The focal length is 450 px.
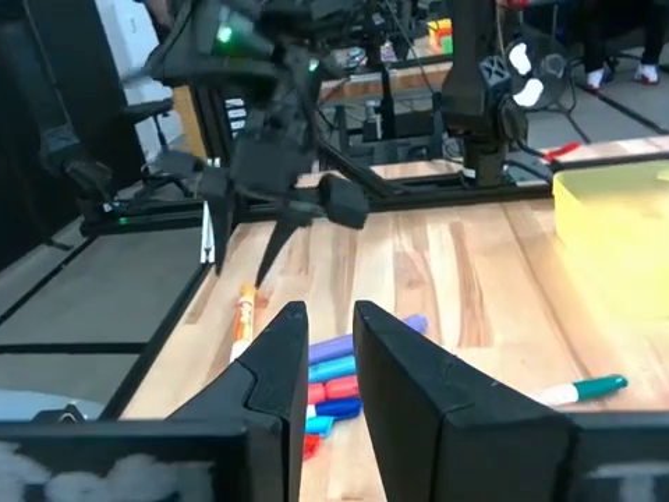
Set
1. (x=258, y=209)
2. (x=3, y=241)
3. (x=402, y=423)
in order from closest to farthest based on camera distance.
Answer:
1. (x=402, y=423)
2. (x=258, y=209)
3. (x=3, y=241)

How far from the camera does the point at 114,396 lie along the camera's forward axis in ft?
1.300

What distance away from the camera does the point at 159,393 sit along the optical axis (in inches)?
15.47

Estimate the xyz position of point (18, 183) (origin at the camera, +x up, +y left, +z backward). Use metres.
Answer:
(0.449, 2.092, -2.805)

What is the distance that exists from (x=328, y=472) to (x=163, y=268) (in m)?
2.345

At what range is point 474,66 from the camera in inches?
21.35

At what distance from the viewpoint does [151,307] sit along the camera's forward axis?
213.0cm

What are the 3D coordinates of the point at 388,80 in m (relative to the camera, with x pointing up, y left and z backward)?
(0.606, -0.186, -1.624)

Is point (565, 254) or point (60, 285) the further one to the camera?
point (60, 285)

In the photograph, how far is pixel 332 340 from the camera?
405 millimetres

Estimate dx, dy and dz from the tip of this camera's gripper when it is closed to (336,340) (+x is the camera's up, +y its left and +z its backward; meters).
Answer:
(-0.062, 0.000, -0.295)

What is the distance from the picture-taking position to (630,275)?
0.387m

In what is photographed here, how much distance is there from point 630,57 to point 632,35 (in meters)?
0.252

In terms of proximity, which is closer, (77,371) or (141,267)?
(77,371)

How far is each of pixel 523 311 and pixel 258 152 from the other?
0.281 meters

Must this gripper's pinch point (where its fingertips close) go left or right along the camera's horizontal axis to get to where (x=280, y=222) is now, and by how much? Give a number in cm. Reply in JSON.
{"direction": "left", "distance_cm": 4.7}

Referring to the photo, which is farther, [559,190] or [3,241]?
[3,241]

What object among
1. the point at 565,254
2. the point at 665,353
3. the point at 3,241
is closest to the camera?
the point at 665,353

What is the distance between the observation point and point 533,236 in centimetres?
54.5

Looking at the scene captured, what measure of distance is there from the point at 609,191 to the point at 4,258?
325.2 centimetres

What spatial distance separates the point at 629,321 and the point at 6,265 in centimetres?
330.1

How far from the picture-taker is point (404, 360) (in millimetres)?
77

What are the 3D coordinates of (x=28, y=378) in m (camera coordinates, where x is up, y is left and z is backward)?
(-0.534, 1.277, -1.773)

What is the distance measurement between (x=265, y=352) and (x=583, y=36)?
4.610 meters

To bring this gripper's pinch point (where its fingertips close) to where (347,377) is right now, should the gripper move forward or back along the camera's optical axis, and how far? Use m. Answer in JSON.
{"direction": "forward", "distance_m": 0.262}

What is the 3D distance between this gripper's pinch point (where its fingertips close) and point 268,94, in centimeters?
30.1

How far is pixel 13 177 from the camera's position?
9.050ft
